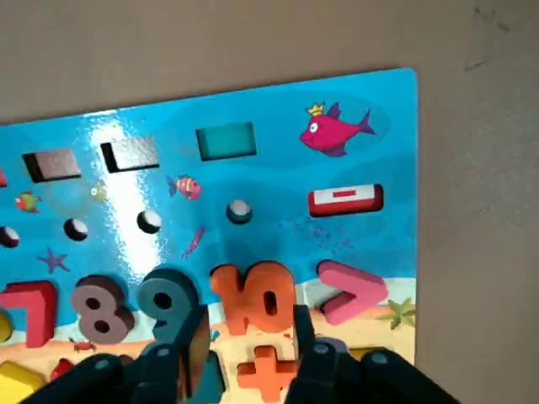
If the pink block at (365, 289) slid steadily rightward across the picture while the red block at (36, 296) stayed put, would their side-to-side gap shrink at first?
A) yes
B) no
B
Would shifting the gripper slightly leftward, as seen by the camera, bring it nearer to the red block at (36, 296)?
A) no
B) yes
B
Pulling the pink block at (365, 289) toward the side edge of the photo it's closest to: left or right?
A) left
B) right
B
